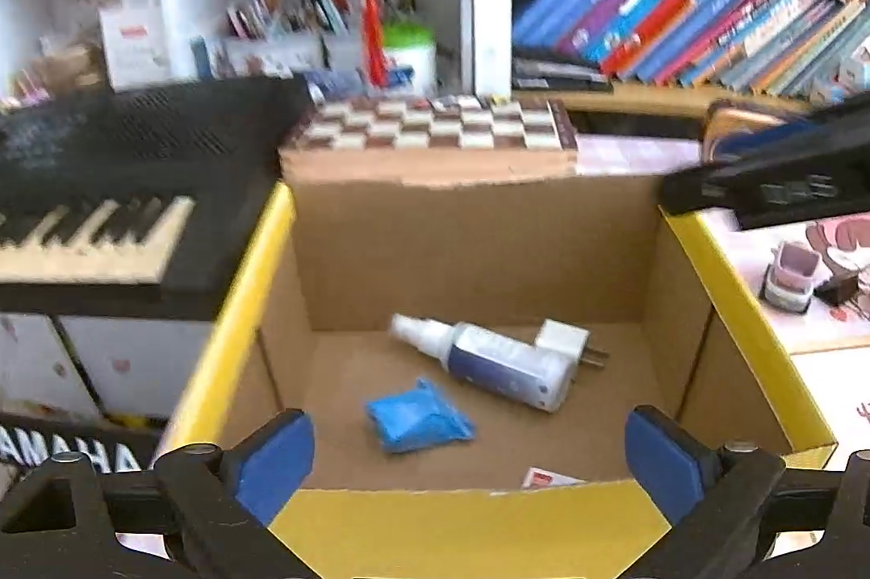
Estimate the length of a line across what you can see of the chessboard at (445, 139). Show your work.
Actual size ≈ 28.9 cm
Endpoints: (285, 144), (575, 135)
Size in pixels = √((575 − 285)² + (144 − 135)²) = 290 px
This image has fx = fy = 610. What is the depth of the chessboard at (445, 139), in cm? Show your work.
Distance = focal length × actual size ÷ size in pixels = 610 × 28.9 ÷ 290 = 60.8 cm
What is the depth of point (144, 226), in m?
0.51
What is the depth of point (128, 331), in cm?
98.4
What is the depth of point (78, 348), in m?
1.00
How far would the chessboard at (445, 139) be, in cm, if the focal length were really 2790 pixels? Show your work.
Distance = focal length × actual size ÷ size in pixels = 2790 × 28.9 ÷ 290 = 278.0 cm
